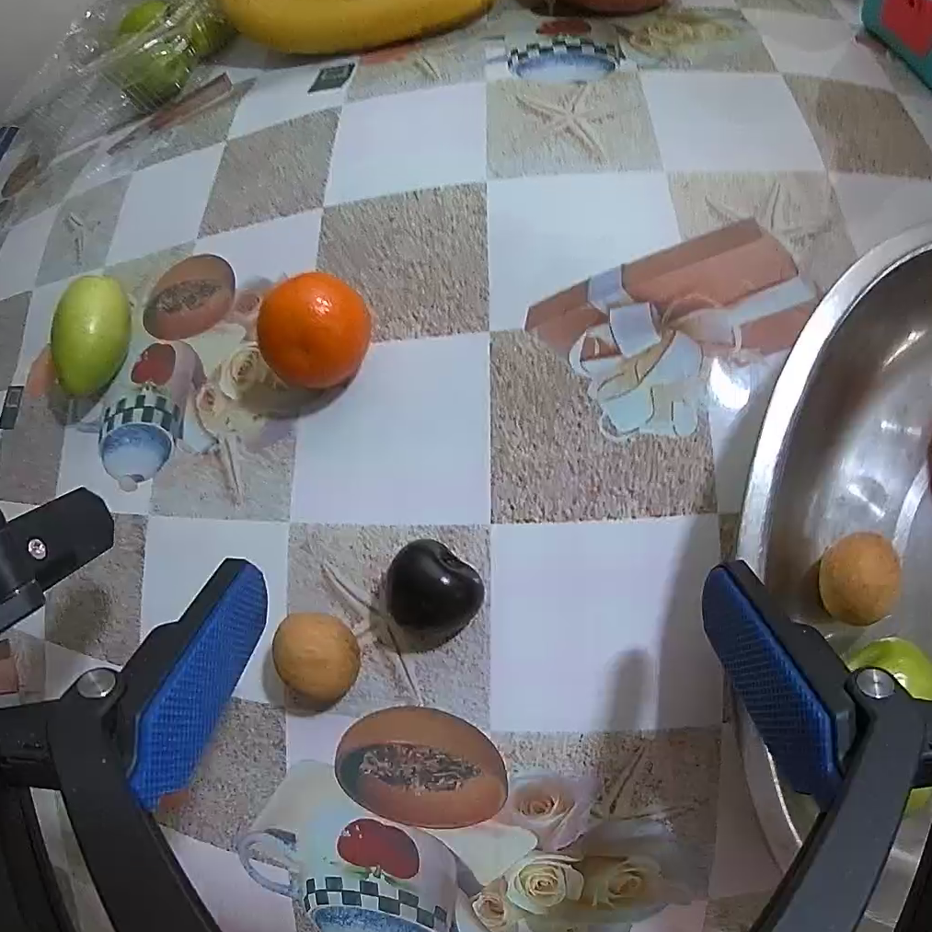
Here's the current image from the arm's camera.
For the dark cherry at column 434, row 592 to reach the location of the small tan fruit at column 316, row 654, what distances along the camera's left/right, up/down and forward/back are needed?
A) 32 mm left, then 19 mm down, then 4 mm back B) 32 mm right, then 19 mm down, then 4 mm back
A)
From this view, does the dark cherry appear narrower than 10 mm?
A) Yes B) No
B)
